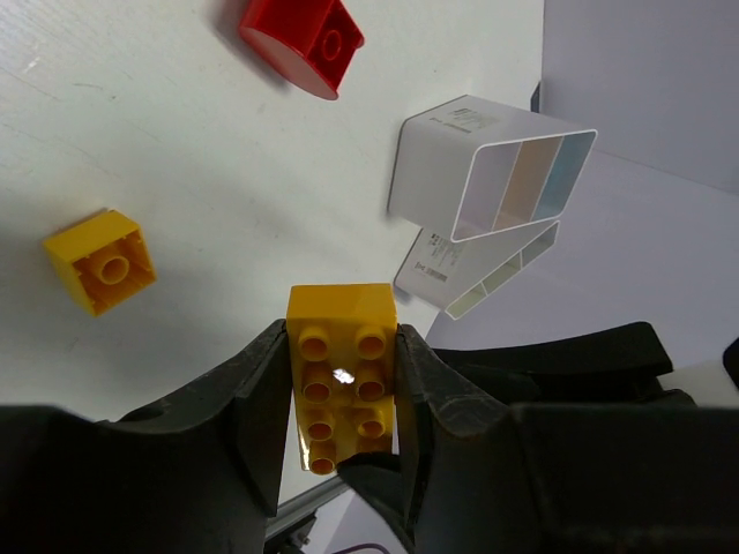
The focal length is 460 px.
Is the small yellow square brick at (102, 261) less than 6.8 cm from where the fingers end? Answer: No.
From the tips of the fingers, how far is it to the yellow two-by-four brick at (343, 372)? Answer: 1.6 cm.
